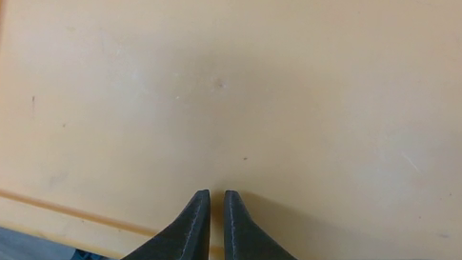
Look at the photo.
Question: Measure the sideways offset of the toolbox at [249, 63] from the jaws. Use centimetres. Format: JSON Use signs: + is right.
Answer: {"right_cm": 1.3}

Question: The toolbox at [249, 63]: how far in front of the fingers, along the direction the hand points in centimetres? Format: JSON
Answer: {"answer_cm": 4.0}

